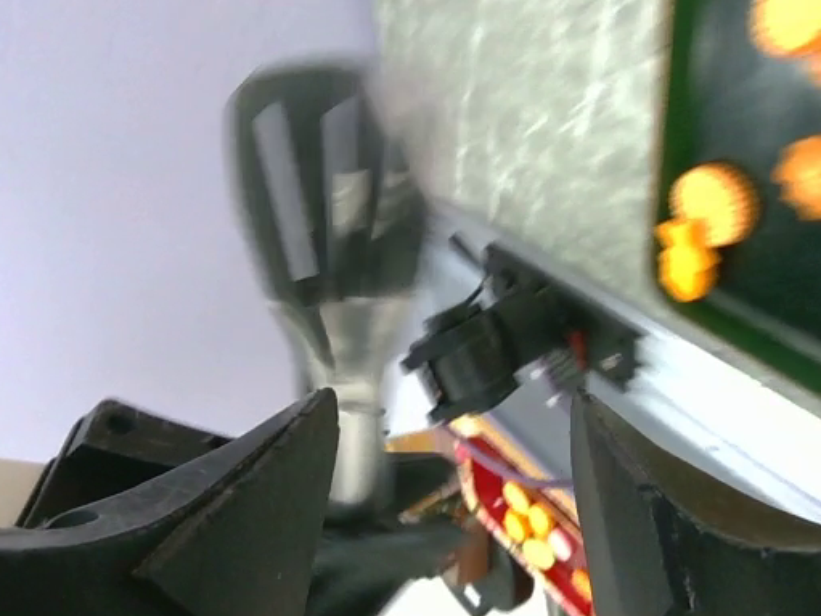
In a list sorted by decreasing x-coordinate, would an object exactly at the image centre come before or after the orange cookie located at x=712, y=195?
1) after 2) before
1
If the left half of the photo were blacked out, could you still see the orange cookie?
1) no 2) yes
2
